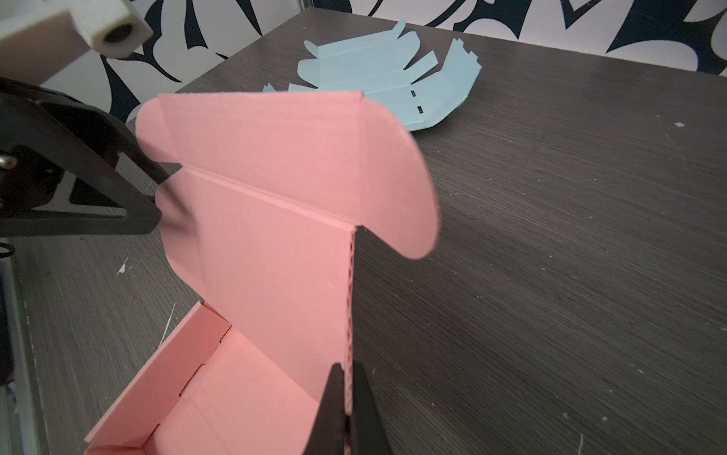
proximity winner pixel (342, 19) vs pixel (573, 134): pixel (573, 134)
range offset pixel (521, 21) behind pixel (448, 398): 23.3 centimeters
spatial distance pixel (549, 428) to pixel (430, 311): 9.4 centimeters
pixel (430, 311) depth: 21.0 centimeters
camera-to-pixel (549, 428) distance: 16.0 centimeters
